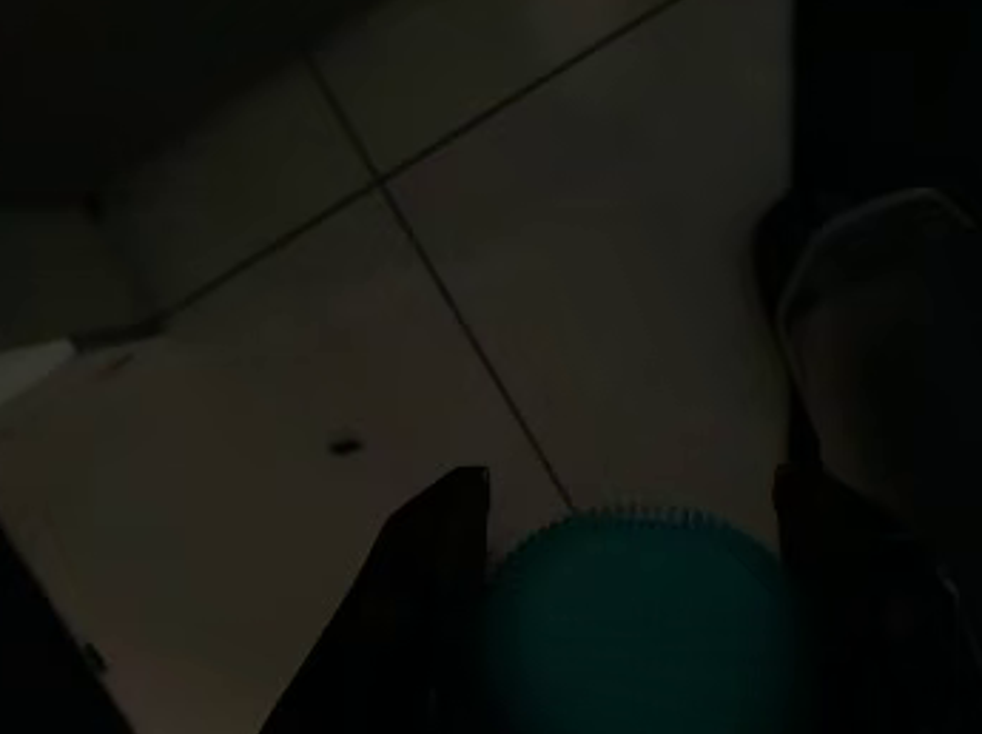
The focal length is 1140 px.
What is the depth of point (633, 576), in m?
0.088
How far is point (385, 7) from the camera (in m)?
0.589
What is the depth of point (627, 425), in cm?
61.9
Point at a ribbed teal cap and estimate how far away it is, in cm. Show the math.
Location: (641, 633)
Edges: (482, 702), (804, 702)
Size in pixels = 804 − 482 = 322 px
Physical size ≈ 2.4 cm
Distance from the camera = focal length × physical size ÷ size in pixels = 1140 × 2.4 ÷ 322 = 8.5 cm
